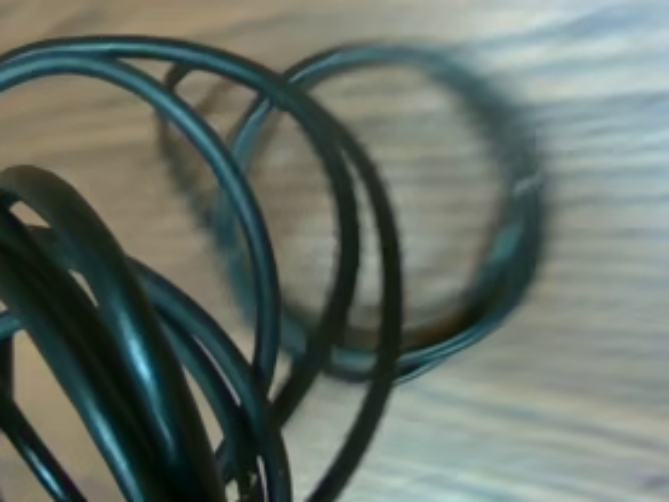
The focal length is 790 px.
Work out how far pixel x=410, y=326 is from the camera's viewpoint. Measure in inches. 10.9 inches.
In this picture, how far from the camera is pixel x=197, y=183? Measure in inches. 11.5 inches.
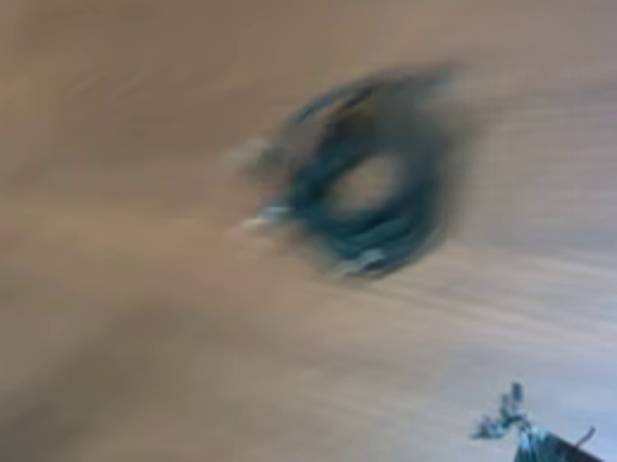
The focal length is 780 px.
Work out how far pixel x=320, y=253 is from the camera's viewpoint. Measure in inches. 19.9 inches.
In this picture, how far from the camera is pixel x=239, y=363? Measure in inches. 19.6 inches.
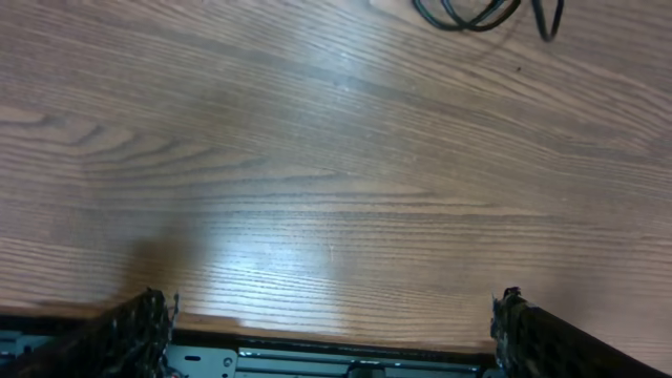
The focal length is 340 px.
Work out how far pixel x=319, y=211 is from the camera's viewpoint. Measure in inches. 13.8 inches.
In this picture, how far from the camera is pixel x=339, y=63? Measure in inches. 12.1 inches.
